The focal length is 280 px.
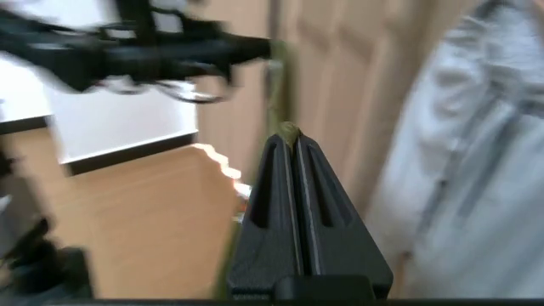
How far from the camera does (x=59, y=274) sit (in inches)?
19.23
